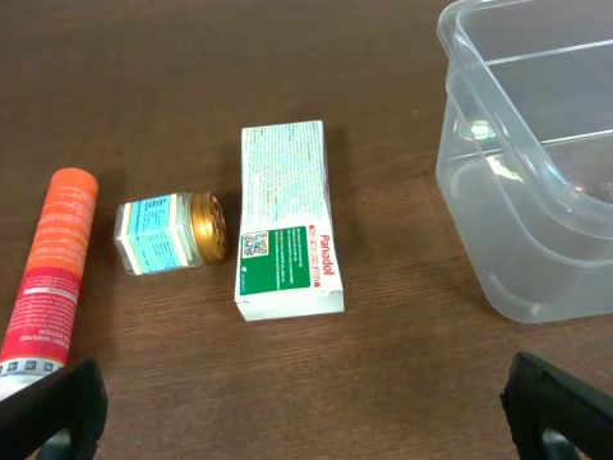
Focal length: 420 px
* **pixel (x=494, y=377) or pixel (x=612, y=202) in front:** pixel (x=494, y=377)
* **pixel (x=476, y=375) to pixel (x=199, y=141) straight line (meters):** 0.233
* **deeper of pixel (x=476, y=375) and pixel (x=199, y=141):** pixel (x=199, y=141)
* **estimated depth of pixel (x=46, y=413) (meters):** 0.075
